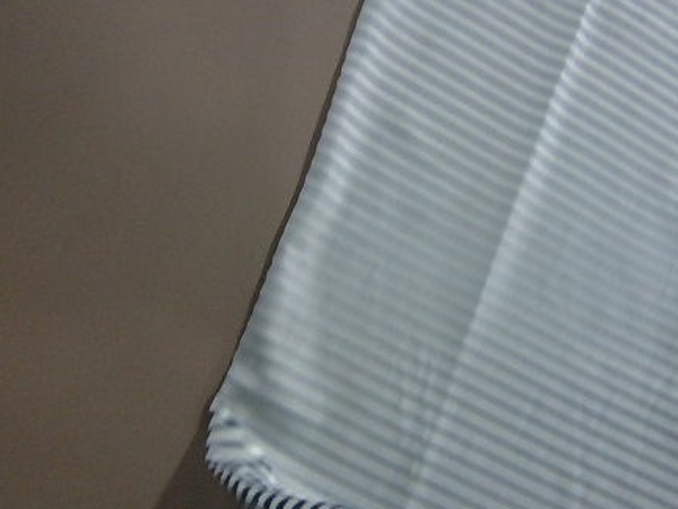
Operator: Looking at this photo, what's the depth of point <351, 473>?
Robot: 27.8 cm.
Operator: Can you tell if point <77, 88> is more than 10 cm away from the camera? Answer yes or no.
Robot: Yes.
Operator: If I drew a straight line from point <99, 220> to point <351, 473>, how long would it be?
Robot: 13.2 cm.
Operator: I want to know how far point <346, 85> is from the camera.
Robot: 28.2 cm.
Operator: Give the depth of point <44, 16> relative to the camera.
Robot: 26.7 cm.
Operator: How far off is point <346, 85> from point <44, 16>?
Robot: 11.3 cm.
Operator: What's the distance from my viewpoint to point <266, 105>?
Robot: 27.8 cm.
